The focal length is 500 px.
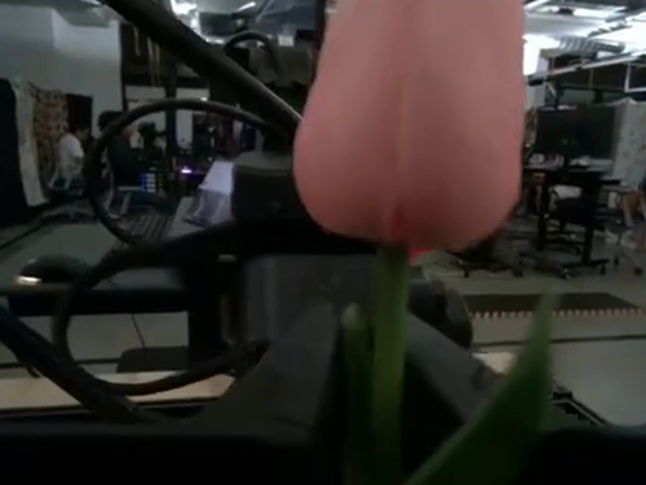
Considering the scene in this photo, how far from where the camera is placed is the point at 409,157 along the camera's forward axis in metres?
0.071

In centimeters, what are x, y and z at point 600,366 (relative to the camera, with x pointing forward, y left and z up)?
(262.8, -143.1, -64.1)

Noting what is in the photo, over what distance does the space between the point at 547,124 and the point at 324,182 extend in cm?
498.4

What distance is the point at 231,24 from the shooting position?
15.638 feet

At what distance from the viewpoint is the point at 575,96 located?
5087mm

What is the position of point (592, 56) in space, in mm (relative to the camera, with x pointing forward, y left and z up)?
(5098, -2722, 1878)

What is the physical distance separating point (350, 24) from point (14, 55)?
5.726 meters

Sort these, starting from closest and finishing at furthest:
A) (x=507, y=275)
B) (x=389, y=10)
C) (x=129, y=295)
1. (x=389, y=10)
2. (x=129, y=295)
3. (x=507, y=275)

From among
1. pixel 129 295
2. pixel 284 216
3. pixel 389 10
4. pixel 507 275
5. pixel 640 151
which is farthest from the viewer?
pixel 640 151

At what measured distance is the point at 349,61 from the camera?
3.01 inches

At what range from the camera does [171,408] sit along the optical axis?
1.840ft

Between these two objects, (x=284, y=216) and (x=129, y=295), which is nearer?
(x=284, y=216)

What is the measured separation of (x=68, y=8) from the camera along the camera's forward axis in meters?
4.754

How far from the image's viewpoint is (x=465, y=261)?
4528mm

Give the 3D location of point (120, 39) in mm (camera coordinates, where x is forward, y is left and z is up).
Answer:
(4936, 2035, 2033)

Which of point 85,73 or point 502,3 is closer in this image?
point 502,3

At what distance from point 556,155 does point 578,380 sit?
2.593m

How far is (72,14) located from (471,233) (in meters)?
5.749

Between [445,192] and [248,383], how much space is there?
3.8 cm

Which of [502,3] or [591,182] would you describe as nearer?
[502,3]

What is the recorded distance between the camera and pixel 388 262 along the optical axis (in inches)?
3.11

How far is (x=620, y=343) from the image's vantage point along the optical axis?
295.1 cm

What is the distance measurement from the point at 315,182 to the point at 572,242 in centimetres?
515.8
